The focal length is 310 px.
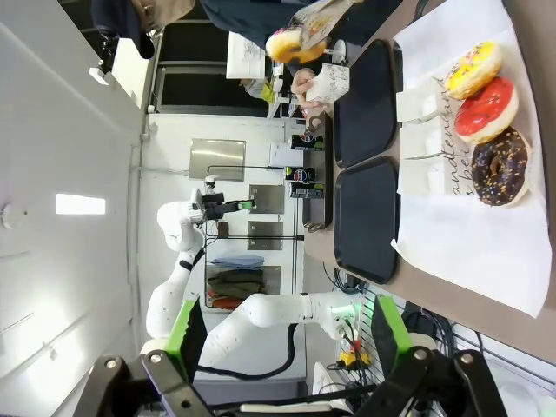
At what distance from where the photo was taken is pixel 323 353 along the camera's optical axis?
3.36 m

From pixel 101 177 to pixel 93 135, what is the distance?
0.49 m

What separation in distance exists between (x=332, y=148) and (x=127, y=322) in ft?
12.43

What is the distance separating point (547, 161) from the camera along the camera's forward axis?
232mm

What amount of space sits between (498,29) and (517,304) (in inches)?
13.26

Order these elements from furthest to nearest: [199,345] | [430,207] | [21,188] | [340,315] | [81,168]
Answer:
1. [81,168]
2. [21,188]
3. [340,315]
4. [430,207]
5. [199,345]

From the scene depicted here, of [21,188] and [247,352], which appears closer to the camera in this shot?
[21,188]

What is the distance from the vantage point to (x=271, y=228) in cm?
413.9

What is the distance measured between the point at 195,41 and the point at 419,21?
4.38 metres

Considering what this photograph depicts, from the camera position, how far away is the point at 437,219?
0.43 m

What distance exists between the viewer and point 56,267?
236.3 centimetres

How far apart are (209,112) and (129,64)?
135.9 cm

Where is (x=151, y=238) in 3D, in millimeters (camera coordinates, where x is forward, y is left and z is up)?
(4199, 1796, -335)

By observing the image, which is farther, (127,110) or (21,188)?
(127,110)

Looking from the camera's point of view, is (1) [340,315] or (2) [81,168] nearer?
(1) [340,315]

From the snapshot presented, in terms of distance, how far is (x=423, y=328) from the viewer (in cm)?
67.9

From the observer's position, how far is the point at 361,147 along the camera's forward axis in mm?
743

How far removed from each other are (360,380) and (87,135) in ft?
10.83

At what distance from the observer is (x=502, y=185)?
0.891ft

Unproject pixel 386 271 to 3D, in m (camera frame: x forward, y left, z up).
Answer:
(0.616, -0.221, -0.117)

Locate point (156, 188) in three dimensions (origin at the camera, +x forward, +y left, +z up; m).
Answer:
(4.202, 1.717, 0.376)

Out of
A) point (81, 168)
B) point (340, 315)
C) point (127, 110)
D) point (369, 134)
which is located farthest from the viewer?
point (127, 110)

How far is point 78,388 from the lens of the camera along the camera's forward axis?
2.36m
